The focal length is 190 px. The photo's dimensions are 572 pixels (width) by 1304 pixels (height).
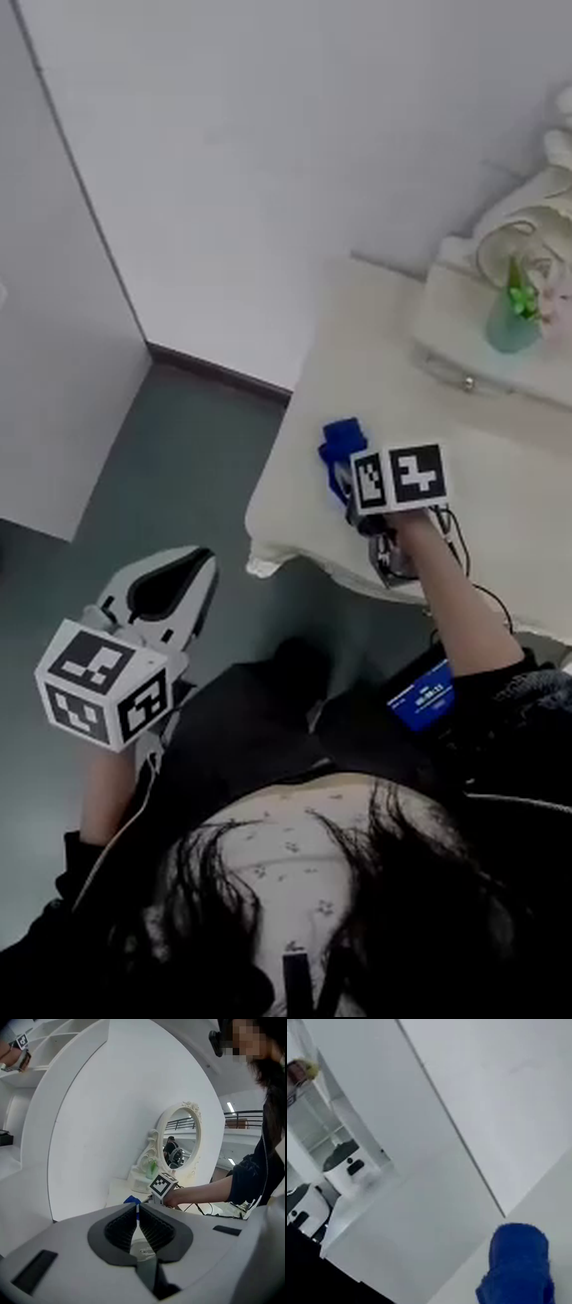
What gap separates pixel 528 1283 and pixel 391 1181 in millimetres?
649

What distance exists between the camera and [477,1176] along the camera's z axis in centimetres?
74.5

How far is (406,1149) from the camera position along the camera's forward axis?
2.141ft

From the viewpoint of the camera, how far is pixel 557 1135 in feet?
1.129

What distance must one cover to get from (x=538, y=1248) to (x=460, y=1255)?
0.722m

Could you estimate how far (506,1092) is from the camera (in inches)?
16.42

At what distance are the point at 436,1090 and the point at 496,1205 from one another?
0.509 m

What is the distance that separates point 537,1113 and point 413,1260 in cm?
61.5

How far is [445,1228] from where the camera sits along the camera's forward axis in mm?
698

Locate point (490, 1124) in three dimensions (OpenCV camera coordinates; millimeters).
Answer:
(161, -109, 528)

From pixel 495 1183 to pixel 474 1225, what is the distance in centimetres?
19.7

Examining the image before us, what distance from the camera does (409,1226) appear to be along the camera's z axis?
65.5 cm

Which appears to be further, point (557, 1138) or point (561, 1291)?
point (557, 1138)

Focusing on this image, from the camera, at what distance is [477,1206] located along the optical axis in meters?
0.748

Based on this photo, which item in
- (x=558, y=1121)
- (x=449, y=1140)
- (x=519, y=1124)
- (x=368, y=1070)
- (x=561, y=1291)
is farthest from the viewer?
(x=449, y=1140)

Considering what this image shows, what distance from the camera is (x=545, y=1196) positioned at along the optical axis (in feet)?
0.566

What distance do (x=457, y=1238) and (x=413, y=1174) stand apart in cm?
29.9

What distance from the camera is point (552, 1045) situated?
265 millimetres

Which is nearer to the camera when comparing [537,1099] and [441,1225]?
[537,1099]

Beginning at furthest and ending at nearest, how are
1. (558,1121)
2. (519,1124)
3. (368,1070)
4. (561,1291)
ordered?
(368,1070) → (519,1124) → (558,1121) → (561,1291)

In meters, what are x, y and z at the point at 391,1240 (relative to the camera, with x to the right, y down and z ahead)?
(-0.140, 0.249, 0.633)

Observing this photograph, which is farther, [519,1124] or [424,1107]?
[424,1107]

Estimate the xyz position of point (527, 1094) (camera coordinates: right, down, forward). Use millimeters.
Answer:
(185, -150, 365)
